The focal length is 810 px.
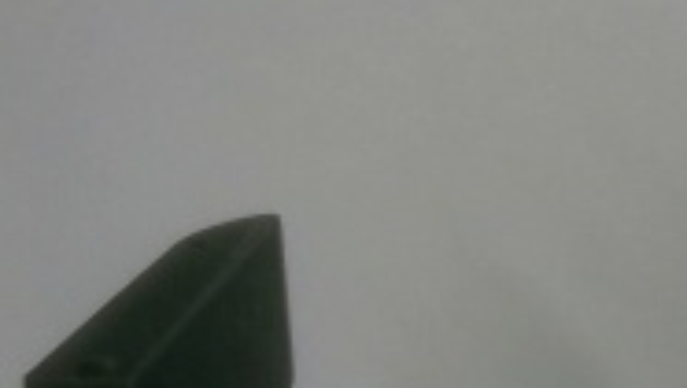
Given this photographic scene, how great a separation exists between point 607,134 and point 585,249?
42mm

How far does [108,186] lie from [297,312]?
0.235 feet

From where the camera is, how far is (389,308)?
0.213 m

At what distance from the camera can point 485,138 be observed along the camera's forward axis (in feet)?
0.790

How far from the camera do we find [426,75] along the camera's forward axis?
0.259m

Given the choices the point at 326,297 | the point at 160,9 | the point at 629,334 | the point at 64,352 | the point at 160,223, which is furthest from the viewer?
the point at 160,9

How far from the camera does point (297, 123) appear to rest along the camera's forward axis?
255mm

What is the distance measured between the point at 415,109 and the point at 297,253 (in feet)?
0.197

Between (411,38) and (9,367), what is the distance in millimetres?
150

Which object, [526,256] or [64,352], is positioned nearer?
[64,352]

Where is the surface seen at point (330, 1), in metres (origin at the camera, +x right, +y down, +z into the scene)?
(-0.003, -0.066, 0.285)

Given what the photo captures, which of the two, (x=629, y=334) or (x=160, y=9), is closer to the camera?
(x=629, y=334)

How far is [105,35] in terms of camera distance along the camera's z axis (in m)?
0.289

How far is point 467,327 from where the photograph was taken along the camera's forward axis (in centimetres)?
20.6

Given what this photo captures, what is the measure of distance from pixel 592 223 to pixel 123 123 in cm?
14.6

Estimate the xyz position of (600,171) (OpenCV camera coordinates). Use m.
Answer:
(0.075, -0.007, 0.227)

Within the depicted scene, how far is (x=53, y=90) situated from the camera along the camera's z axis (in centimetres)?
27.7

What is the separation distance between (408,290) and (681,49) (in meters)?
0.125

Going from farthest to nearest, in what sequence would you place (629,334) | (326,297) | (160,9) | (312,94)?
1. (160,9)
2. (312,94)
3. (326,297)
4. (629,334)

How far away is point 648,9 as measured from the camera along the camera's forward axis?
0.864 ft

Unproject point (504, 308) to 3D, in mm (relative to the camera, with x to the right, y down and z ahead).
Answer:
(42, 30, 208)

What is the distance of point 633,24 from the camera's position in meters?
0.260

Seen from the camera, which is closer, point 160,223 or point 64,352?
point 64,352
